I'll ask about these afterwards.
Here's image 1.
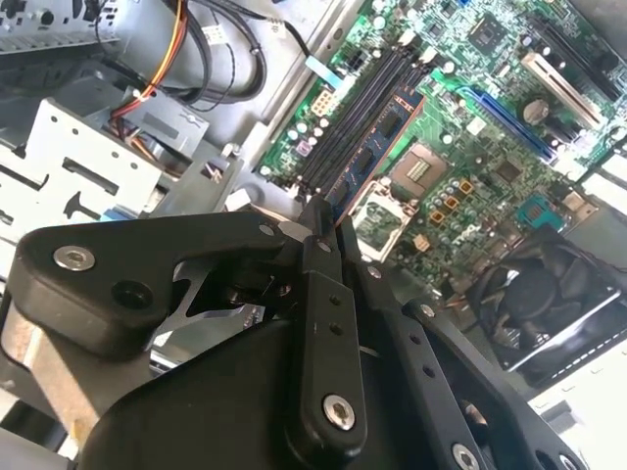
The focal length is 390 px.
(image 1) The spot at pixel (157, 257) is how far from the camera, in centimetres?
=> About 8.2 cm.
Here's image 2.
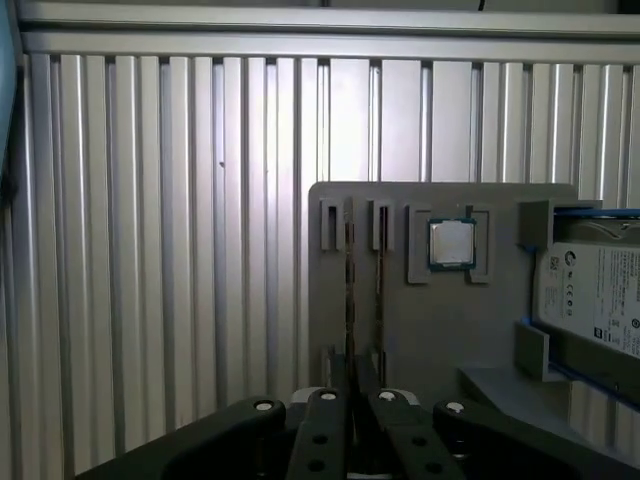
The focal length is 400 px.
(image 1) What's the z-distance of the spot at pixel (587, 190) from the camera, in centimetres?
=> Estimated at 34.0 cm.
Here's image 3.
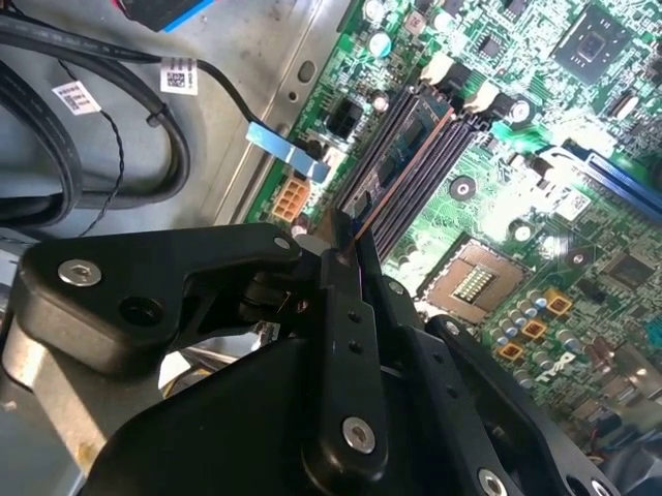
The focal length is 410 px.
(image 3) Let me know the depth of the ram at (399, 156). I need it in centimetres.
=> About 17.3 cm from the camera.
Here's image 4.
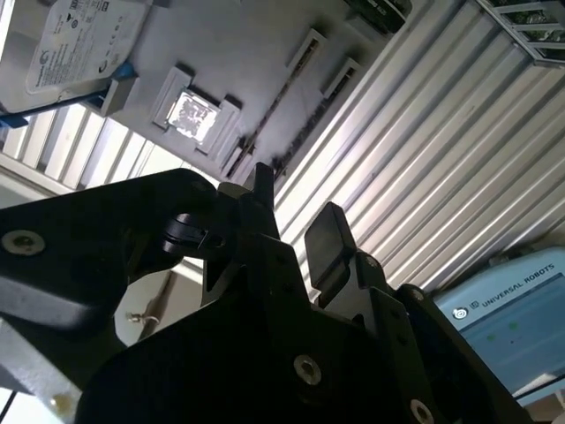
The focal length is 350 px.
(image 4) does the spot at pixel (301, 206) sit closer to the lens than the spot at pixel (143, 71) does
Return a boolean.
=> false
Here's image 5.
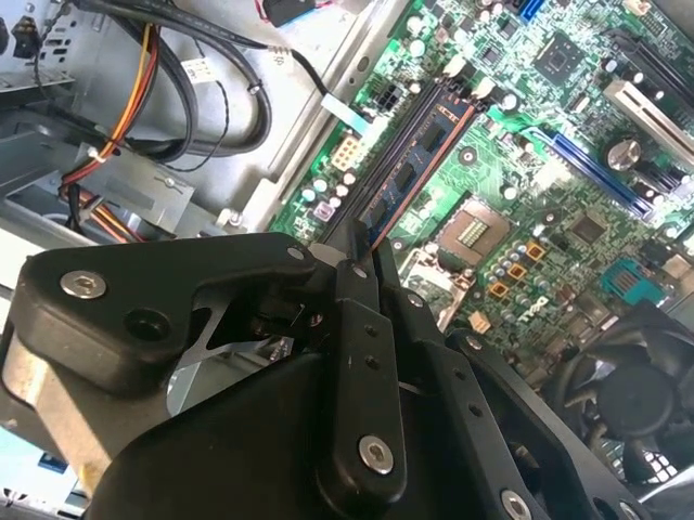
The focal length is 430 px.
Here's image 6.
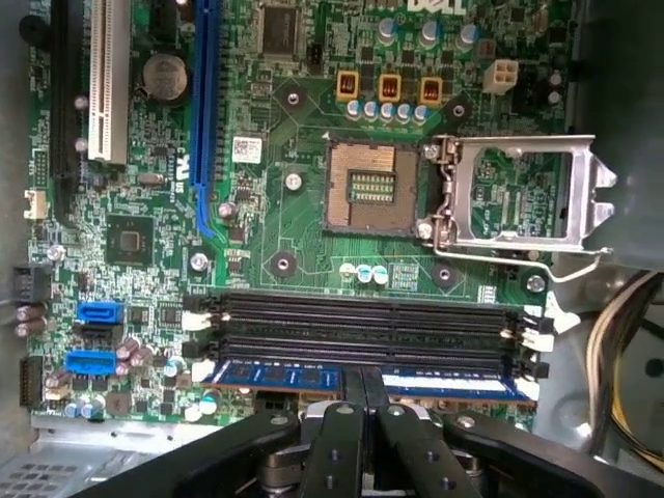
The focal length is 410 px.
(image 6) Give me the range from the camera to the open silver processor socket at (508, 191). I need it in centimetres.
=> 18.8 cm or so.
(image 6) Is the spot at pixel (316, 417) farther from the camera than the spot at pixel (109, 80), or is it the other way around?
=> The farther one is the spot at pixel (109, 80).
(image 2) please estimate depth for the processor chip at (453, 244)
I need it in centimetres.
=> It's about 28.5 cm away.
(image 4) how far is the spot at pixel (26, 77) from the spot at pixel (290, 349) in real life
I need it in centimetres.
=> About 20.1 cm apart.
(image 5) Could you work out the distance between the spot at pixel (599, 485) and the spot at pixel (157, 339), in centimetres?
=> Around 8.3 cm.
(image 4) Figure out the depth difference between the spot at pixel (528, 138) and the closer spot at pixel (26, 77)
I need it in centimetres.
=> 14.5 cm behind.
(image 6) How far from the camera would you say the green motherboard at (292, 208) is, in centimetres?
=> Depth: 18.8 cm.
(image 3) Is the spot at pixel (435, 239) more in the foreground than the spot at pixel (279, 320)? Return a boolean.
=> false
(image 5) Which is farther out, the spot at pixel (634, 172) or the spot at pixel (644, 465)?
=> The farther one is the spot at pixel (634, 172).
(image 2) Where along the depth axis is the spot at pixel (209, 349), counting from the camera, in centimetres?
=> 30.3 cm.
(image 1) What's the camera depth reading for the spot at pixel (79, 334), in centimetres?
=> About 6.5 cm.
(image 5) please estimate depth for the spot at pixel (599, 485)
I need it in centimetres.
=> Maybe 7.9 cm.
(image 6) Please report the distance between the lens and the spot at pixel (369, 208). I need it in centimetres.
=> It's roughly 18.7 cm from the lens.
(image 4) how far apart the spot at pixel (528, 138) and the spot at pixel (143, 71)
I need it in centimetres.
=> Around 35.3 cm, point to point.
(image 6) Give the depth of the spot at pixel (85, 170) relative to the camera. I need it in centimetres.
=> Maybe 18.5 cm.
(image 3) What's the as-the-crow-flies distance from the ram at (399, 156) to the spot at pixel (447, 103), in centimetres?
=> Estimated: 2.8 cm.
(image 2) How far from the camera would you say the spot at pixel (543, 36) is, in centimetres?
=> 29.8 cm, roughly.
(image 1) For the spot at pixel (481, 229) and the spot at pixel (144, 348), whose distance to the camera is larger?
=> That would be the spot at pixel (481, 229).
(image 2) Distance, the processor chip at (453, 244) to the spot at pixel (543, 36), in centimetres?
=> They're about 17.6 cm apart.
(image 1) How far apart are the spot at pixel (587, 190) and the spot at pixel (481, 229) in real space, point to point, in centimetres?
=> Somewhere around 9.4 cm.
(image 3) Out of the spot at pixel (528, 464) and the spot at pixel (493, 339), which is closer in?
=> The spot at pixel (528, 464), by the look of it.
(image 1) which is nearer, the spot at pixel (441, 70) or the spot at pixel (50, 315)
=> The nearer one is the spot at pixel (50, 315).
